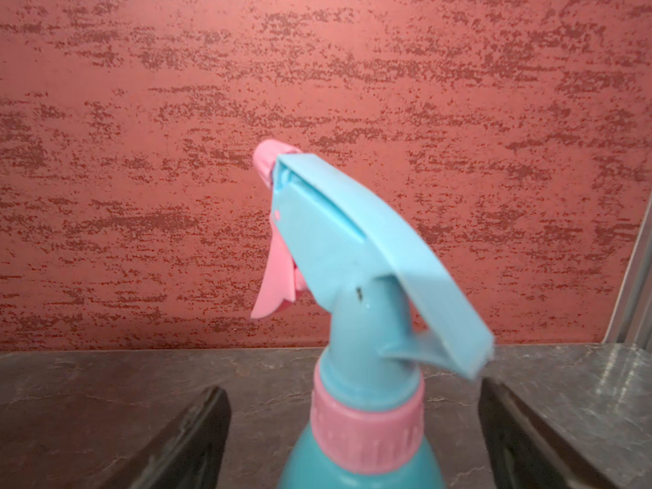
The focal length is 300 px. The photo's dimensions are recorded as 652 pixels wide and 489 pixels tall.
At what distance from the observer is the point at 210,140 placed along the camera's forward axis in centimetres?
28.0

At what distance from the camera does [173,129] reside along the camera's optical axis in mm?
278

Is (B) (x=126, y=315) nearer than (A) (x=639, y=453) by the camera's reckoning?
No

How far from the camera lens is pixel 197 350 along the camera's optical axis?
32.4 cm

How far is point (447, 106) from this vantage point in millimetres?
264

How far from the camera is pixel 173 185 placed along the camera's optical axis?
0.295m

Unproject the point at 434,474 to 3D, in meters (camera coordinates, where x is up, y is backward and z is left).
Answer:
(-0.060, -0.082, -0.031)

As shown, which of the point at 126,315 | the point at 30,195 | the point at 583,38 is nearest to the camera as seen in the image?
the point at 583,38

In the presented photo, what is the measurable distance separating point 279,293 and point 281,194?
0.036 m

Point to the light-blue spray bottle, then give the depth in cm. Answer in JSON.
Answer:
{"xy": [345, 258], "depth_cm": 7.1}

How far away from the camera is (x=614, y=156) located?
0.906 ft

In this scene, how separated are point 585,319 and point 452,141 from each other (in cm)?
27.2

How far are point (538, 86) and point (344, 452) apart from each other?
0.325 meters

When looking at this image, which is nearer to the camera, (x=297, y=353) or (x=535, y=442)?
(x=535, y=442)

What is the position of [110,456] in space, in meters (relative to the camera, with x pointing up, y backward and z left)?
(-0.138, -0.227, 0.150)

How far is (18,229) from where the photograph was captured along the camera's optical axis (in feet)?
1.028

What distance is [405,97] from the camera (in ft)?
0.863

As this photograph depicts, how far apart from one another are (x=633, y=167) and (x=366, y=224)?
385mm
